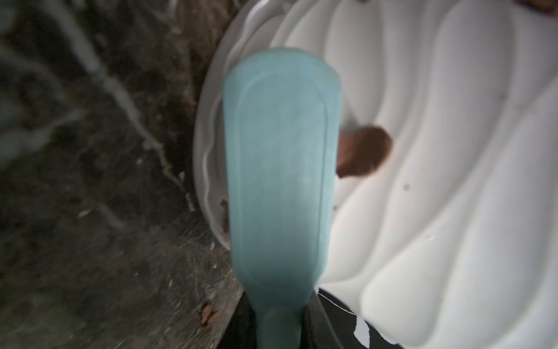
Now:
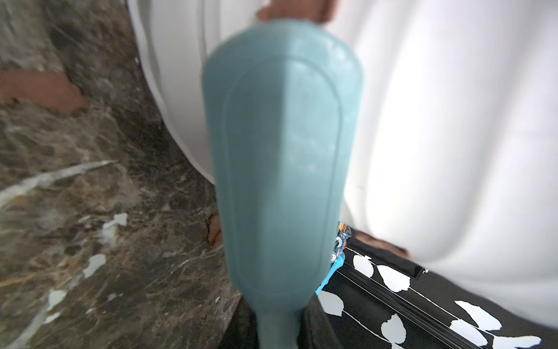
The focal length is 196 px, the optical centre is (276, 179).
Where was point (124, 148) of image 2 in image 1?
[133, 325]
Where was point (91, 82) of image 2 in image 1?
[106, 312]
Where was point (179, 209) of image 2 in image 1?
[178, 322]
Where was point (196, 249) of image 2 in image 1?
[193, 332]
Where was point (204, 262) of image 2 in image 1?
[200, 334]
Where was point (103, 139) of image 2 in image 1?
[117, 333]
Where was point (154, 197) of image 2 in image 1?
[158, 331]
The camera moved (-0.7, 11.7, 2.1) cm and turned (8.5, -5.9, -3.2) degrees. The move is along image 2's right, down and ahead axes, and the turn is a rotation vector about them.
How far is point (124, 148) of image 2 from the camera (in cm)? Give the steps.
Match in image 1: (133, 325)
Lens distortion: small, but non-square pixels can throw off triangulation
Depth by eye ≈ 10.0 cm
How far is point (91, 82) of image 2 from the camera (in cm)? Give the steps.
Match in image 1: (106, 312)
Lens distortion: small, but non-square pixels can throw off triangulation
Depth by eye ≈ 8.3 cm
